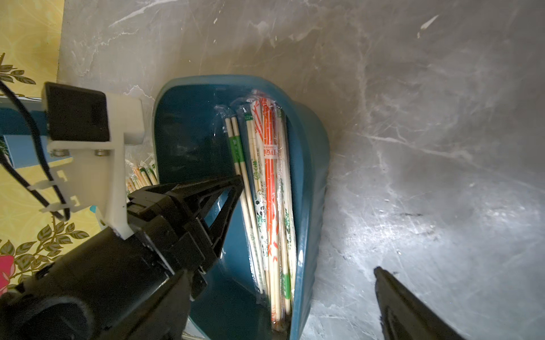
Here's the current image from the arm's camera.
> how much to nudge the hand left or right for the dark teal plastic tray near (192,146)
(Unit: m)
0.095 m left
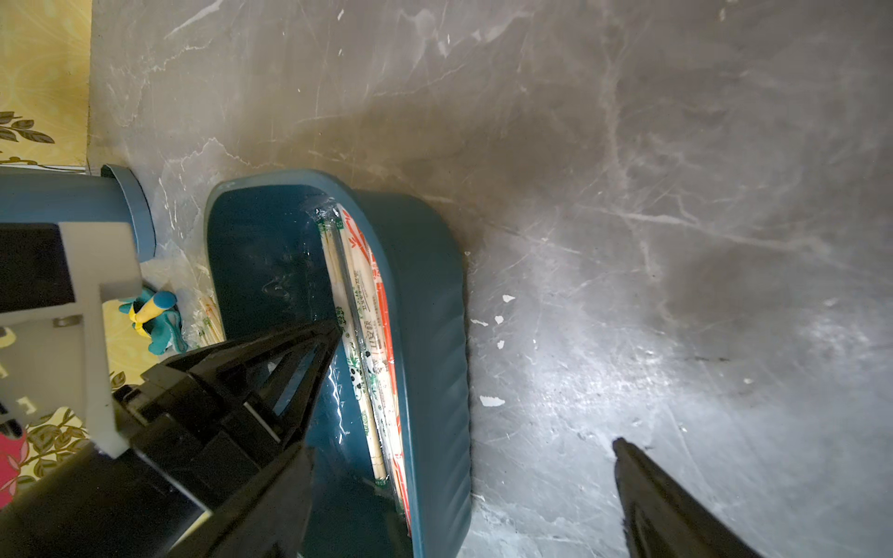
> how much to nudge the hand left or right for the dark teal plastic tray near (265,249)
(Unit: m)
0.130 m left
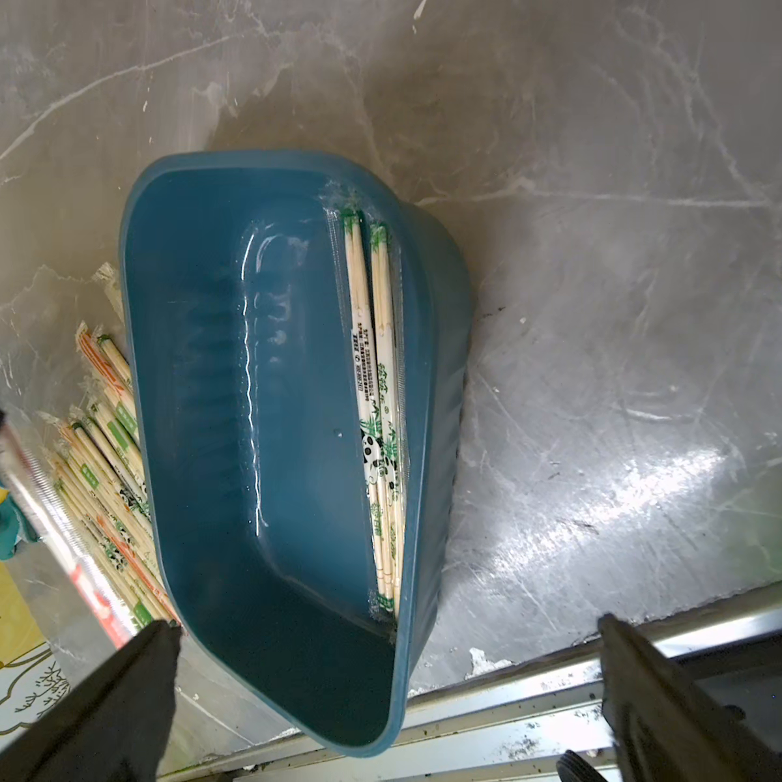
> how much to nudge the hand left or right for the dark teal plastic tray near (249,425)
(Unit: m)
0.077 m left
